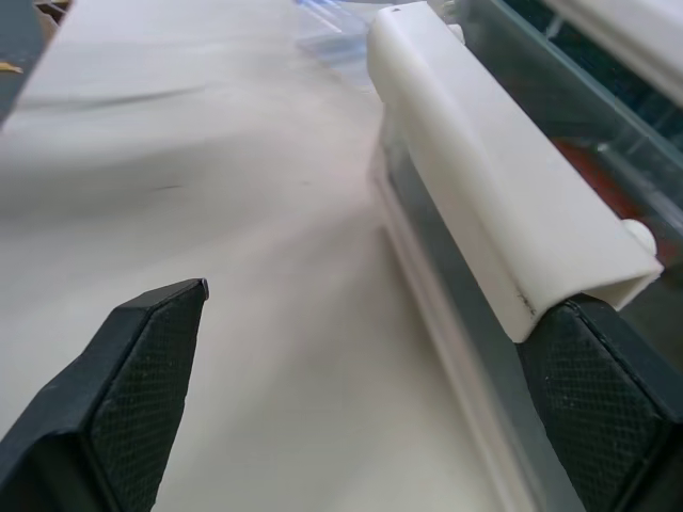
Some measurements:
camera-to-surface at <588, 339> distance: 7 centimetres
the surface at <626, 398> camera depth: 6 centimetres
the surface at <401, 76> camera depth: 12 centimetres
